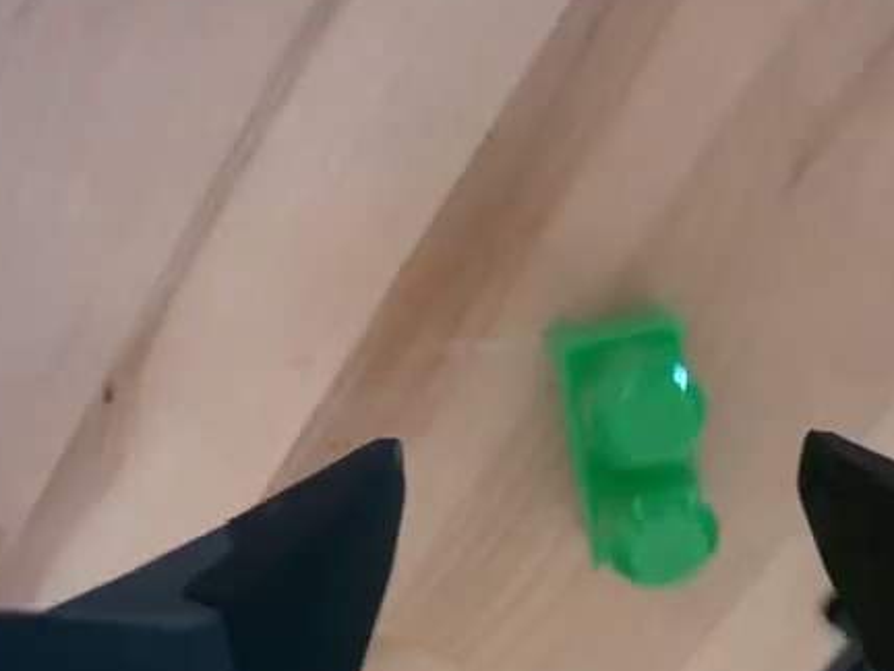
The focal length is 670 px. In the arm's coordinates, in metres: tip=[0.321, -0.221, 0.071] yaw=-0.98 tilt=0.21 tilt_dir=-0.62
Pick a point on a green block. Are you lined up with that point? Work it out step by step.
Green block: at (636, 450)
Going straight down, the gripper lands at: (519, 347)
Offset right in the picture ≈ 0.021 m
Offset up in the picture ≈ -0.017 m
Picture right, in the arm's axes = (cos(yaw), sin(yaw)) = (cos(-0.98), sin(-0.98)) = (0.557, -0.830)
Picture up, in the arm's axes = (-sin(yaw), cos(yaw)) = (0.830, 0.557)
Move = offset right × picture right + offset up × picture up = 0.021 × (0.557, -0.830) + (-0.017) × (0.830, 0.557) = (-0.002, -0.027) m
New position = tip + move = (0.321, -0.221) + (-0.002, -0.027) = (0.319, -0.248) m
Distance to move = √((-0.002)² + (-0.027)²) = 0.027 m
Lined up (within 0.02 m)? 0.027 ≥ 0.02, so no
